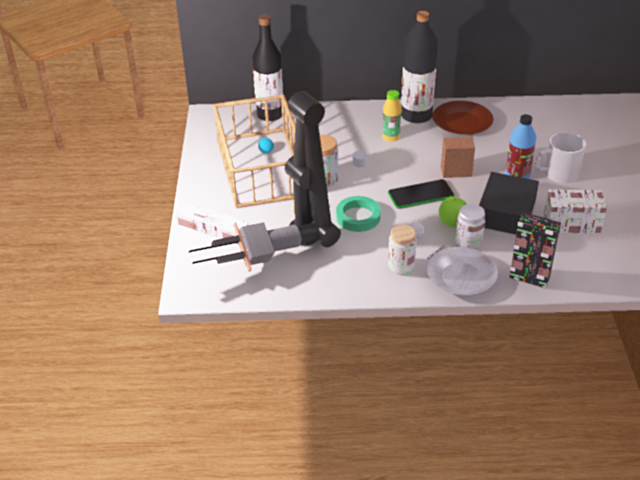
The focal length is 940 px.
In camera coordinates, the bottle near 521,148 has a depth of 2.32 m.
In the depth comparison of the spot at pixel 350,341 and the spot at pixel 322,107, the closer one is the spot at pixel 322,107.
The spot at pixel 483,209 and the spot at pixel 290,444 differ in depth, and the closer of them is the spot at pixel 483,209.
The plate near 462,270 is at a depth of 2.14 m.
The distance of the plate near 462,270 from the spot at pixel 337,218 is about 0.33 m.
